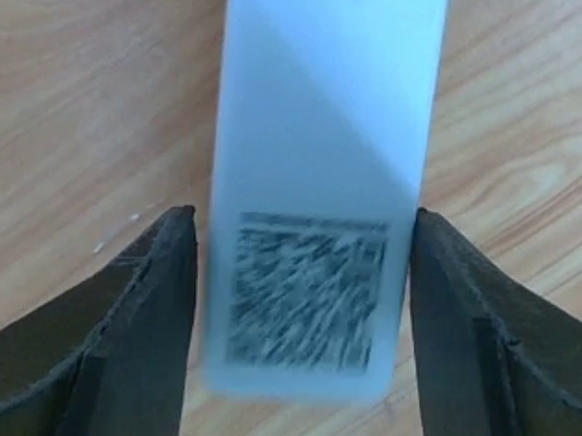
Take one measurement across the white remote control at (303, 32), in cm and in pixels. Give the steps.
True size ~ 3.4 cm
Edge pixels: (226, 26), (439, 45)
Apparent size = sqrt((439 - 226)**2 + (45 - 26)**2) = 214 px
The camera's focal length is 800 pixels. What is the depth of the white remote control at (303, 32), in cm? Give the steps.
Distance = focal length * true size / apparent size = 800 * 3.4 / 214 = 12.7 cm
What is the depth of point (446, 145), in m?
0.157
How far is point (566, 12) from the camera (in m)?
0.151
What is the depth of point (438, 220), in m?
0.138
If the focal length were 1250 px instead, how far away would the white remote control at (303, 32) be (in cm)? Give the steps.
Distance = focal length * true size / apparent size = 1250 * 3.4 / 214 = 19.9 cm
